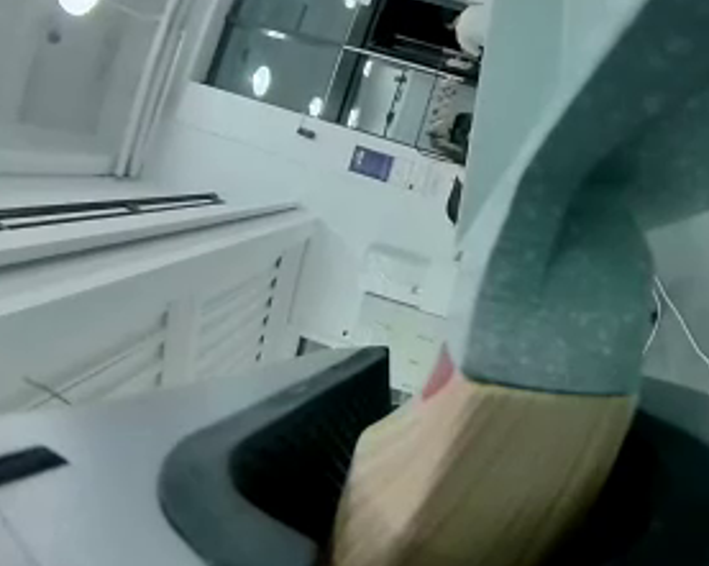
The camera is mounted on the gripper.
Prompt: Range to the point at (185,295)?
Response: 268 centimeters

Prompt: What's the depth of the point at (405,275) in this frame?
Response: 422 centimeters

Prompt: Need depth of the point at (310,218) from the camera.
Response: 425 centimeters

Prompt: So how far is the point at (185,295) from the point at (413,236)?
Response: 236 centimeters

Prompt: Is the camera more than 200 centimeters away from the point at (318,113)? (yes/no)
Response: yes

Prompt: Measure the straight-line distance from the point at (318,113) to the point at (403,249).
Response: 183 centimeters

